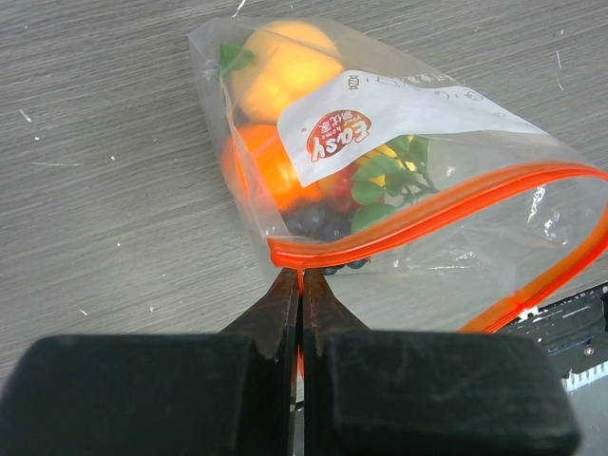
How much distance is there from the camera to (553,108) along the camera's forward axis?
376 mm

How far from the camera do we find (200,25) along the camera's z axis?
29.3 cm

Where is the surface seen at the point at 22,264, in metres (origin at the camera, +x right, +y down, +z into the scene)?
(-0.232, 0.029, 0.303)

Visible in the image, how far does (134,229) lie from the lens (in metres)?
0.316

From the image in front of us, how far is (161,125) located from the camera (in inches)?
11.93

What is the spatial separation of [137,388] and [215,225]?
306 mm

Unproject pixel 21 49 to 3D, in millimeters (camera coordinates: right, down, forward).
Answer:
(-208, -133, 272)

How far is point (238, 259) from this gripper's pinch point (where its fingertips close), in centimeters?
20.0

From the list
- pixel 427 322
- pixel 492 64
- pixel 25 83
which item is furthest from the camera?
pixel 427 322

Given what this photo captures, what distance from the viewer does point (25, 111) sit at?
28.1 cm

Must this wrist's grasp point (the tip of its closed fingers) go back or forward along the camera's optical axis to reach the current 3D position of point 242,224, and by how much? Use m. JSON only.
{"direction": "forward", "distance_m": 0.185}

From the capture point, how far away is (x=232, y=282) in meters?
0.345

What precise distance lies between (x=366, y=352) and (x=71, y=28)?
342 mm

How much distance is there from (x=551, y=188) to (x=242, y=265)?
0.335m

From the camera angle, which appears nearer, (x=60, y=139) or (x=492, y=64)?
(x=60, y=139)

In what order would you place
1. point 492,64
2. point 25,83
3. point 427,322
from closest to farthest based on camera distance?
point 25,83 < point 492,64 < point 427,322

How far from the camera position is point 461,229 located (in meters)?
0.382

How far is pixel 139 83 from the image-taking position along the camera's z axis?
0.293m

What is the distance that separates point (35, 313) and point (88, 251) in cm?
7.1

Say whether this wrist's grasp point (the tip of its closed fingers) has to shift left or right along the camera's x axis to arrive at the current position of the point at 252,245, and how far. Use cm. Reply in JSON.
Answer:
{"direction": "left", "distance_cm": 4.5}

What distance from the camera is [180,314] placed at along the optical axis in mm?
341

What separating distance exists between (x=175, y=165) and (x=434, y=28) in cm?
26.0

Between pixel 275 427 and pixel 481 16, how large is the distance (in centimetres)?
39.5

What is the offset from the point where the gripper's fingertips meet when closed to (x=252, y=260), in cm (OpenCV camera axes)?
(-4.6, 1.2, 19.5)

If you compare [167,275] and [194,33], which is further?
[167,275]

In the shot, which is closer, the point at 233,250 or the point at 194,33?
the point at 194,33

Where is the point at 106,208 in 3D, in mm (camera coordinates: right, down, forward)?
(-164, -18, 308)
